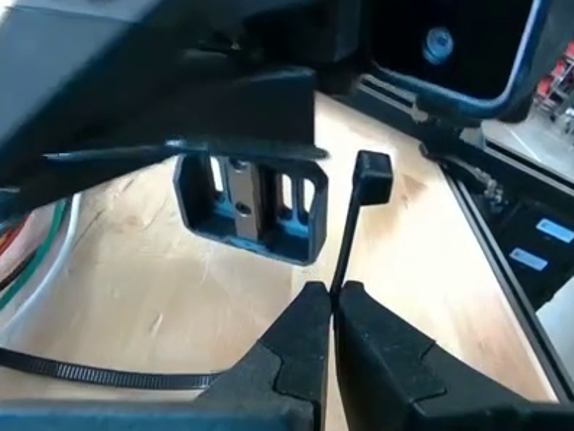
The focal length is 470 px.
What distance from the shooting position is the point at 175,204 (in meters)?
0.21

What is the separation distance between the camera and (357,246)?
25.7 cm

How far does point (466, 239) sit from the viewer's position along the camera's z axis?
330mm

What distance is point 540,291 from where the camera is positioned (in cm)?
53.9

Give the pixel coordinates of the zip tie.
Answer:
(93, 373)

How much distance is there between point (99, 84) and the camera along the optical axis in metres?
0.08

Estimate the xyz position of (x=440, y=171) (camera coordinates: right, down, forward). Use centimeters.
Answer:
(13.9, -4.0, 42.7)

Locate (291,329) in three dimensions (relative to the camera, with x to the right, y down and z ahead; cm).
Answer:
(0.1, 1.9, 7.9)

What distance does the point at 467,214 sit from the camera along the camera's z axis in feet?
1.21

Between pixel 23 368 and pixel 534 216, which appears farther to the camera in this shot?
pixel 534 216

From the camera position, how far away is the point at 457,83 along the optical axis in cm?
11.9

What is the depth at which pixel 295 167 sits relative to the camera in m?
0.14

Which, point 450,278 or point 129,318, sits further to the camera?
point 450,278

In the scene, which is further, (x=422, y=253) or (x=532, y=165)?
(x=532, y=165)

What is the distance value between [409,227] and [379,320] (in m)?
0.23

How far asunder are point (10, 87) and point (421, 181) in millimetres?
350

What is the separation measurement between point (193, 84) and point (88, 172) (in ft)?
0.10

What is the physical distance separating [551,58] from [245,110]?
0.246ft
